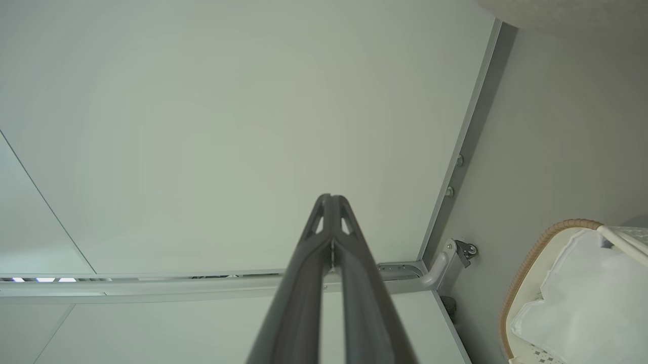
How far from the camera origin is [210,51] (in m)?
0.52

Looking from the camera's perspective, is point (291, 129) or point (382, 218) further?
point (382, 218)

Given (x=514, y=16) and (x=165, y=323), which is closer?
(x=514, y=16)

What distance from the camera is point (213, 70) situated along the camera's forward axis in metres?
0.54

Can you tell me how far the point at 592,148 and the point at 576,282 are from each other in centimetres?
22.6

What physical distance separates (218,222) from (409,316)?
0.63 meters

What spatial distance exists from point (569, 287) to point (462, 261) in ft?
1.07

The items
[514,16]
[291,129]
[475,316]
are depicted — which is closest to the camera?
[514,16]

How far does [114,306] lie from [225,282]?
0.32m

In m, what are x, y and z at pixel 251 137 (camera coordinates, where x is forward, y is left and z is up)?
(0.621, 0.179, 0.110)

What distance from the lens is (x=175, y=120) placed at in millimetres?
577

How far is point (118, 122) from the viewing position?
56.1cm

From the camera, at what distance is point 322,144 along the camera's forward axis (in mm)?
647

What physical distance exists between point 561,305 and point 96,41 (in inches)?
38.28

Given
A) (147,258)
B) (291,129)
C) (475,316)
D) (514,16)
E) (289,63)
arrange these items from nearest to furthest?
(514,16) < (289,63) < (291,129) < (475,316) < (147,258)

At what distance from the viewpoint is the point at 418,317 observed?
2.350 ft

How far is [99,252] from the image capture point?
770 mm

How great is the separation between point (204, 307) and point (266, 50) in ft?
2.35

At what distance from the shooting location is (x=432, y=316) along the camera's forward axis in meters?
0.72

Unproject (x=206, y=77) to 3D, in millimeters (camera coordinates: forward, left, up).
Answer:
(541, 258, 228)

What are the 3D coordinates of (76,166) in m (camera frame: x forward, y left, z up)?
(0.605, 0.627, 0.038)

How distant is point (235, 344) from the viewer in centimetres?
64.5
